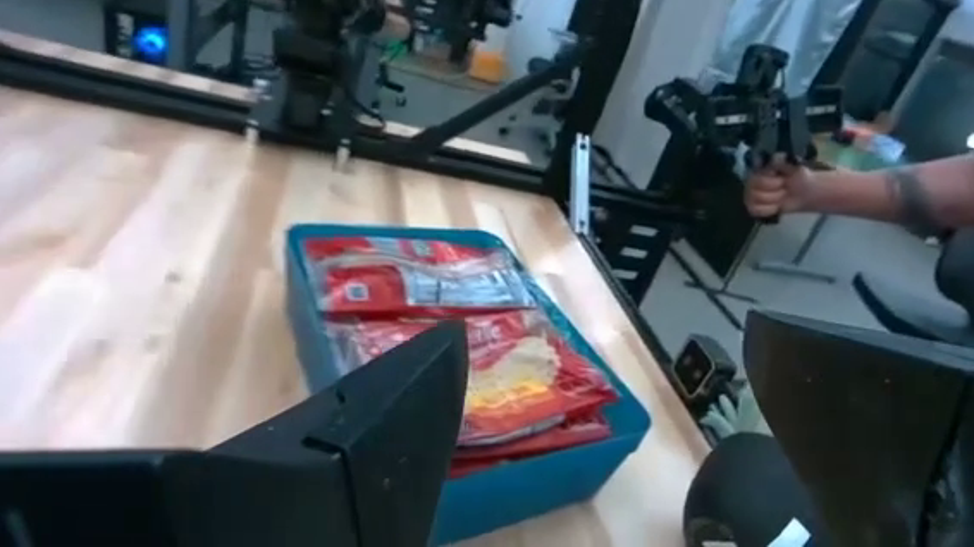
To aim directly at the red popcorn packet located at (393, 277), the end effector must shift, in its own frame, down.
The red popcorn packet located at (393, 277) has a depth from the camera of 390 mm.
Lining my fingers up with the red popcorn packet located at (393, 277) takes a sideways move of 122 mm to the left.
